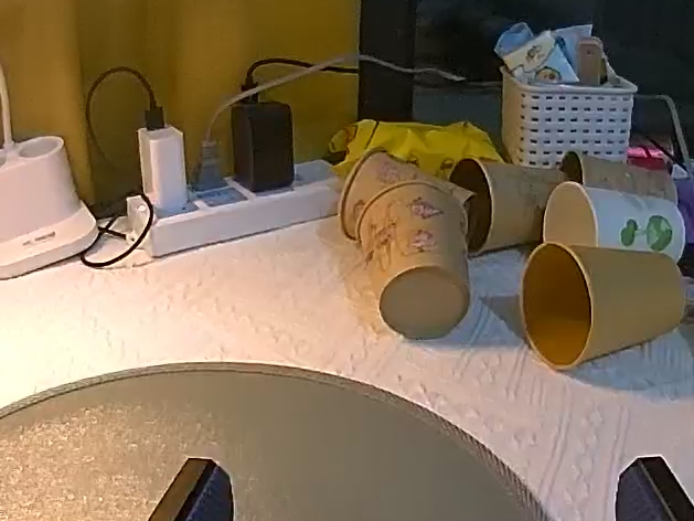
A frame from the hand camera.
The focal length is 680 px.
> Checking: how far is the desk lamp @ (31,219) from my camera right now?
48 centimetres
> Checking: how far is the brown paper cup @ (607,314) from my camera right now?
35 centimetres
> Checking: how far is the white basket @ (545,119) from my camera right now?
53 centimetres
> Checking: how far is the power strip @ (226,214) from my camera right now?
51 centimetres
